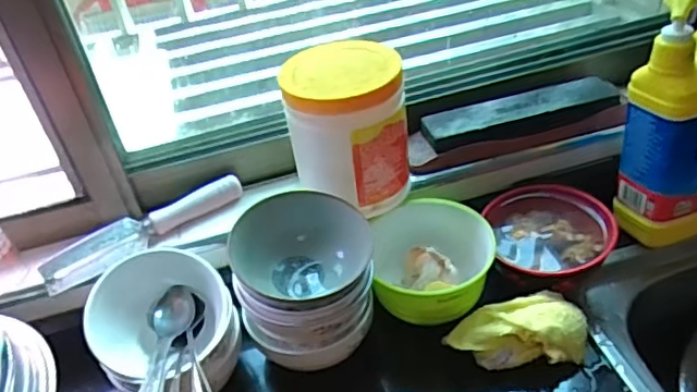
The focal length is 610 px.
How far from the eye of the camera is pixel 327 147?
536 mm

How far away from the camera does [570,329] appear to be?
0.51 m

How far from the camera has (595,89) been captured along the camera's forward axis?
0.64 metres

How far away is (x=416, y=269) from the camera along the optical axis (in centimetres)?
58.2

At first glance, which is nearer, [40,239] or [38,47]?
[38,47]

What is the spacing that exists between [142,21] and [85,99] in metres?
0.60

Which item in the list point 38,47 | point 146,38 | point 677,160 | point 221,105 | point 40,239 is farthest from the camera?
point 146,38

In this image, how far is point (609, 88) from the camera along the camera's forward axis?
2.088 ft

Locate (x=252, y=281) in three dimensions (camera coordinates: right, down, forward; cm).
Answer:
(-7.8, 6.9, 49.0)

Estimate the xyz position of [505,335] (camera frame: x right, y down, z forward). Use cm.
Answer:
(13.2, 11.7, 51.2)

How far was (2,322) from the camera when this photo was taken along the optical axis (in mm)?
479

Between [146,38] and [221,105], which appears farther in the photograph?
[146,38]

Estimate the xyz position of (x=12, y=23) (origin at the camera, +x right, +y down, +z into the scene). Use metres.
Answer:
(-0.263, -0.135, 0.477)

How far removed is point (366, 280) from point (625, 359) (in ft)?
0.79

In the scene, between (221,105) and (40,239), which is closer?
(40,239)

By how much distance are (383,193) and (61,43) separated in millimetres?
303

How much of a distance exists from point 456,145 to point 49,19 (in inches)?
14.98

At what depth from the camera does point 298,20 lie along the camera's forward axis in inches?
43.67

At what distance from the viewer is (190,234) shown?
0.59 meters

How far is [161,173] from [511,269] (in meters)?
0.35

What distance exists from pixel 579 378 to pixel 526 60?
348mm

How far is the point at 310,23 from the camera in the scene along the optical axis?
1108 millimetres

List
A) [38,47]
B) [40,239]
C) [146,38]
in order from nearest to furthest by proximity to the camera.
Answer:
[38,47]
[40,239]
[146,38]
